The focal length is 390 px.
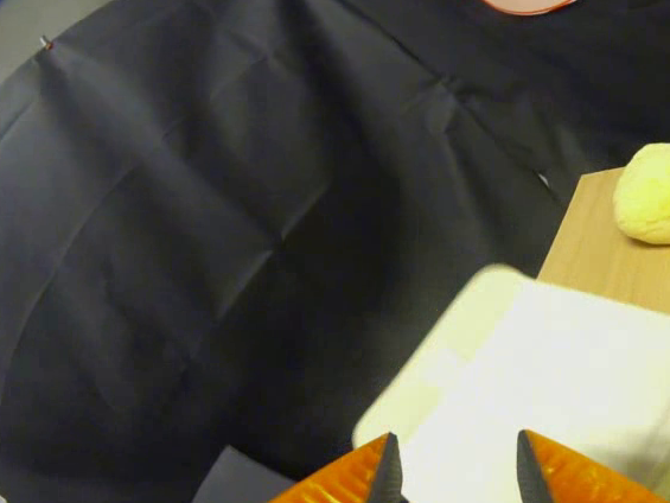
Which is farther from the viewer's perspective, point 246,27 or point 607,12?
point 246,27

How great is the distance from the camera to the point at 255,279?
2.933 ft

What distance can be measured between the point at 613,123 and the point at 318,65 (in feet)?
2.502

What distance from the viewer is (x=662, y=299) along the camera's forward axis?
37.6 cm

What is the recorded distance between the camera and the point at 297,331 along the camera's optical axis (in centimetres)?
92.1

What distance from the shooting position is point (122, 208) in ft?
2.612

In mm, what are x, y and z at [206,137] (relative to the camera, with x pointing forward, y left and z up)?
(860, 319, 306)

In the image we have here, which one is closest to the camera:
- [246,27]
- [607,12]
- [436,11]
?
[607,12]

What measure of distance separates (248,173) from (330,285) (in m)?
0.363

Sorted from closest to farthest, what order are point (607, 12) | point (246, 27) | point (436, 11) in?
point (607, 12)
point (436, 11)
point (246, 27)

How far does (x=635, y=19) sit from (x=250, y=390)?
4.057 ft

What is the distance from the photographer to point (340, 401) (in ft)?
3.101

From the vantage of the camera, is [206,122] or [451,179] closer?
[206,122]

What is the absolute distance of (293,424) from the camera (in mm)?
904

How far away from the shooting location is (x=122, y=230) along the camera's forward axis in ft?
2.609

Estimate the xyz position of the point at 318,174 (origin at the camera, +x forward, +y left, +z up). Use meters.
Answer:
(0.937, 0.047, 0.212)

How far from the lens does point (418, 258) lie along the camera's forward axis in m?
1.012

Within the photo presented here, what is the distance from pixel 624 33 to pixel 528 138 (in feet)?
1.473

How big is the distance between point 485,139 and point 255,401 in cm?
96.6

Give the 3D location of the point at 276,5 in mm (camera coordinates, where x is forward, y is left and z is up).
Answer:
(884, 231, 783)

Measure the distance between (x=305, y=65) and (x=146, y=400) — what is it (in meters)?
1.008

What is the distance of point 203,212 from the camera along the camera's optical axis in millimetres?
859

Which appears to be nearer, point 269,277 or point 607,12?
point 607,12
